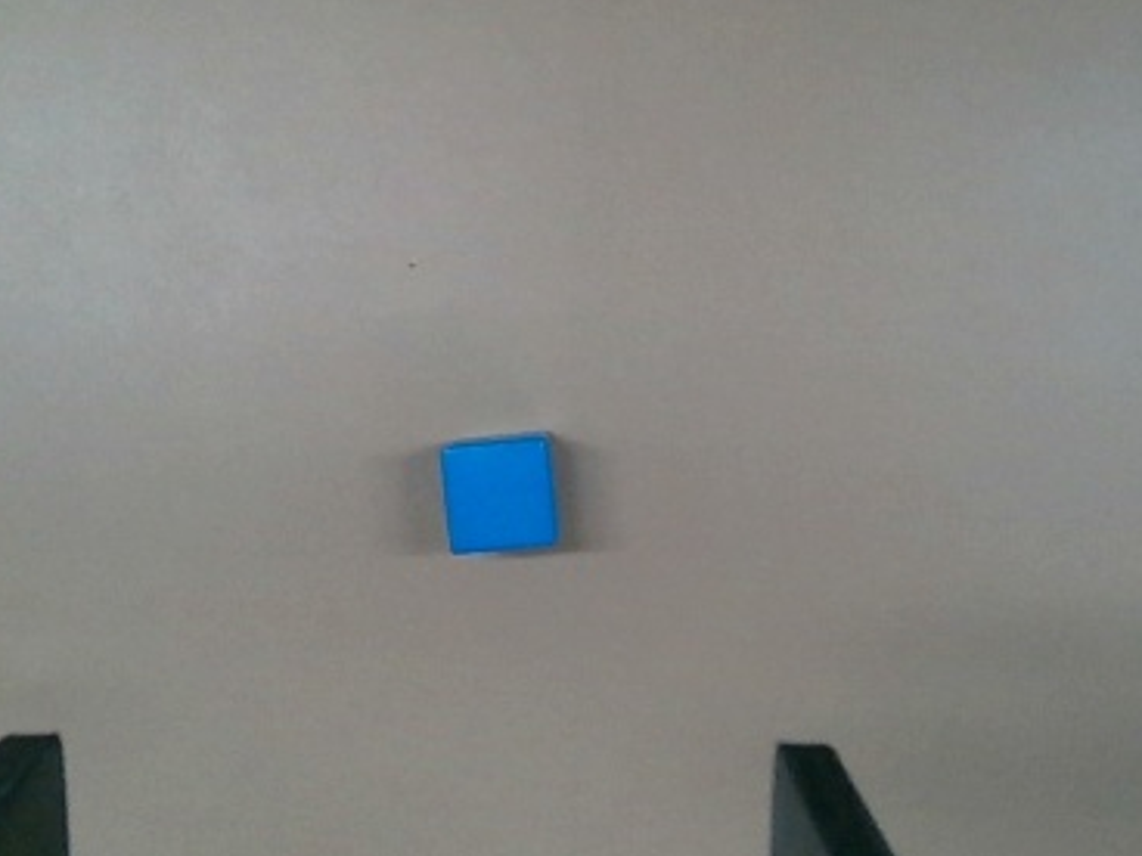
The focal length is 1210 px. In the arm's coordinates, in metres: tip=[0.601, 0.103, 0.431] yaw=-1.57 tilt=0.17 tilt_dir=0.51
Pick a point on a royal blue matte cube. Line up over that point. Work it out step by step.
Royal blue matte cube: at (498, 479)
Where the gripper would land: (552, 497)
Gap right in the image ≈ -0.025 m
Gap up in the image ≈ 0.009 m
Image right, in the arm's axes = (cos(yaw), sin(yaw)) = (cos(-1.57), sin(-1.57)) = (0.001, -1.000)
Image up, in the arm's axes = (-sin(yaw), cos(yaw)) = (1.000, 0.001)
Move = gap right * image right + gap up * image up = -0.025 * (0.001, -1.000) + 0.009 * (1.000, 0.001) = (0.009, 0.025) m
New position = tip + move = (0.601, 0.103) + (0.009, 0.025) = (0.610, 0.128) m
Length of the move = sqrt(0.009^2 + 0.025^2) = 0.027 m
Lined up already (within 0.02 m)? 0.027 >= 0.02, so no
